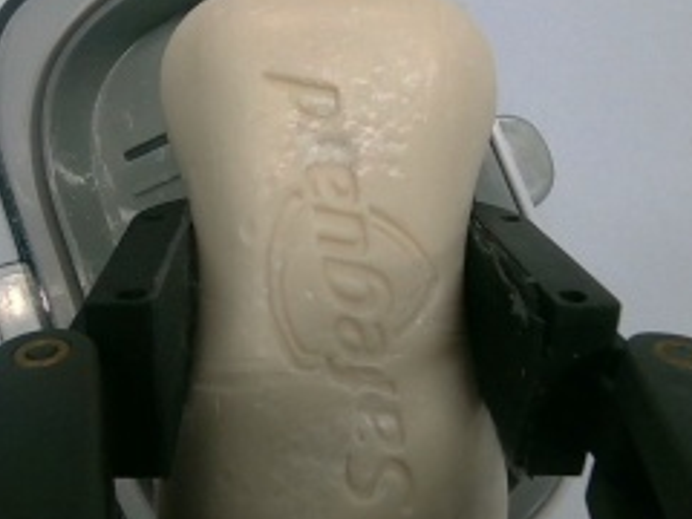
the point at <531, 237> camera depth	95 millimeters.
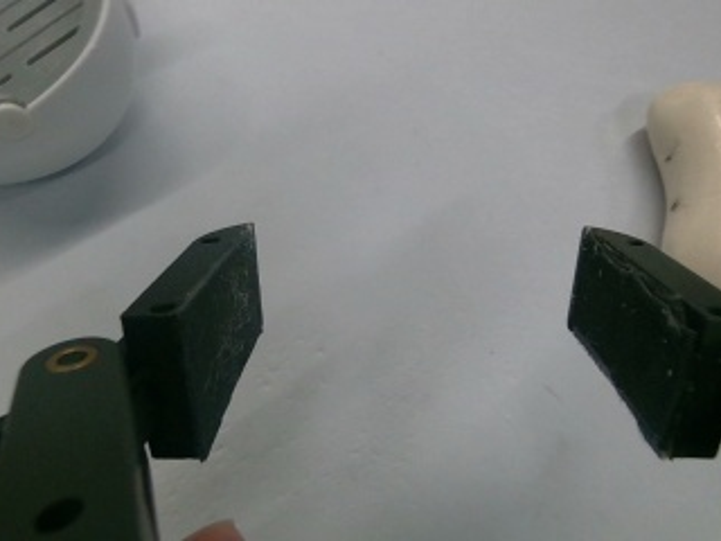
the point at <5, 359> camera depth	152 millimeters.
